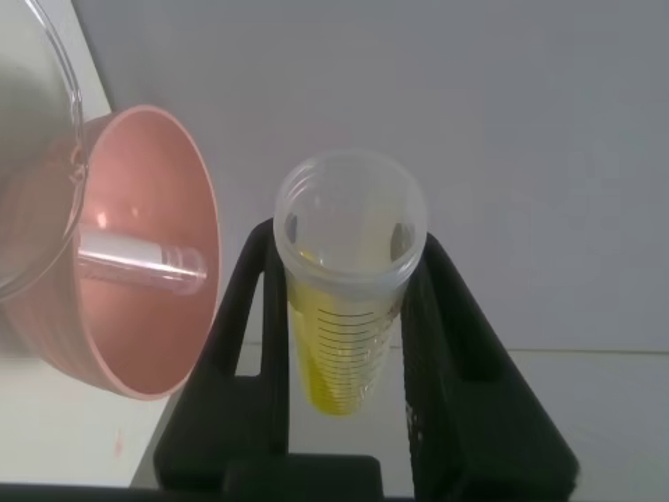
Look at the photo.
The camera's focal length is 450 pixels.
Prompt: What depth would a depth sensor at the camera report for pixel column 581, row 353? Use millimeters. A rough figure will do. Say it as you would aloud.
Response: Three hundred ninety-nine millimetres.

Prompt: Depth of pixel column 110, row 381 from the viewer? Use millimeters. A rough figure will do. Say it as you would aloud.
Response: One hundred eighty millimetres.

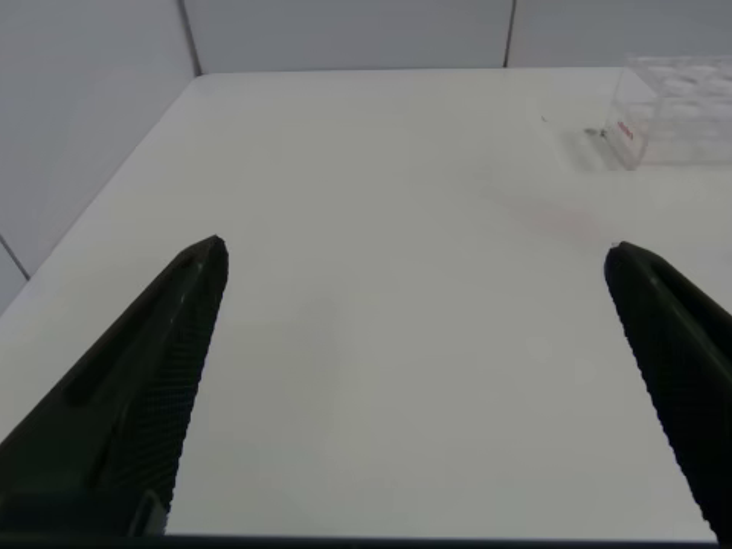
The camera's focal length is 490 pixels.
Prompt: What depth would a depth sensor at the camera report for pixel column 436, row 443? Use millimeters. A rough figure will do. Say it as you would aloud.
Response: Two hundred forty-nine millimetres.

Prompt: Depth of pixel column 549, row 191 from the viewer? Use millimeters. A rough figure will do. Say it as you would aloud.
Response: Four hundred twelve millimetres.

